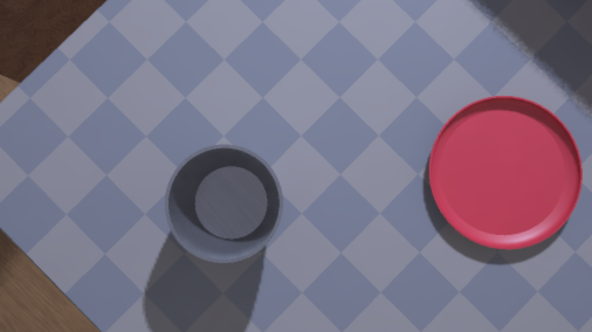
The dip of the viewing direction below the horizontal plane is 87 deg.
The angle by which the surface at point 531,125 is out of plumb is 89 deg.
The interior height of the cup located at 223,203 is 6.6 cm.
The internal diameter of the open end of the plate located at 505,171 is 13.6 cm.
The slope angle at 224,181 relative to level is 0 deg.
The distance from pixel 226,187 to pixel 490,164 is 24.4 cm.
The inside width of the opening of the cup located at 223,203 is 8.9 cm.
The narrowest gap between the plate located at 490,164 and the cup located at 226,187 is 13.9 cm.
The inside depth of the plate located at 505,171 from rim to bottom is 1.0 cm.
